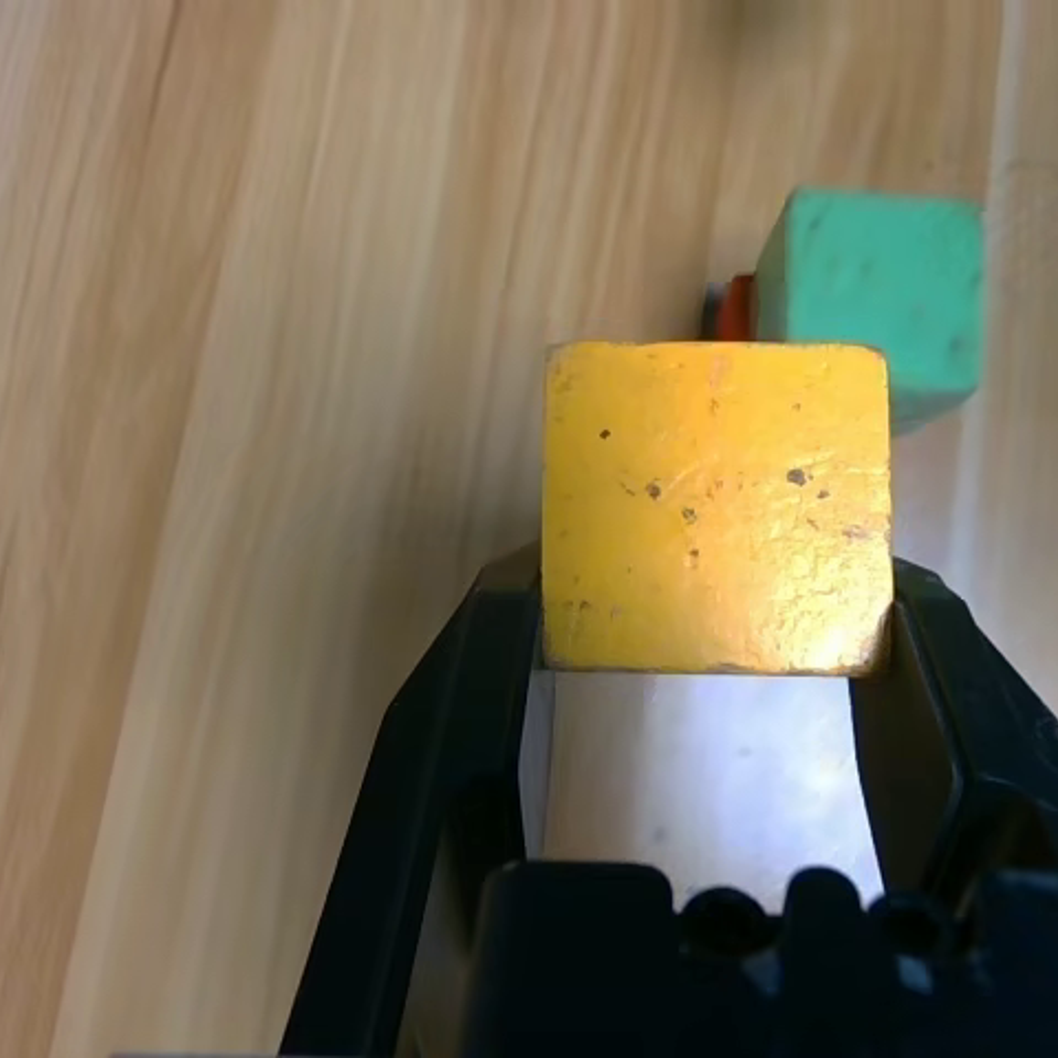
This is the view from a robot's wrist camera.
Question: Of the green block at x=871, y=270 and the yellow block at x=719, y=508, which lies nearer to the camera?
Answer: the yellow block

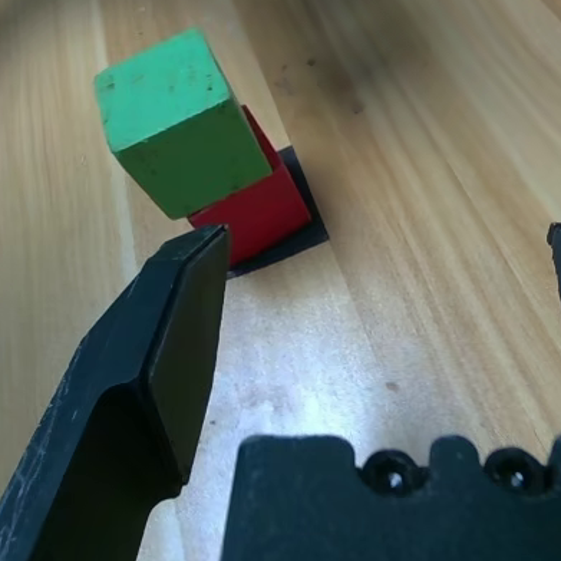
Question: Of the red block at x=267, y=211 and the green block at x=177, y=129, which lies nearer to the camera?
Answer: the green block

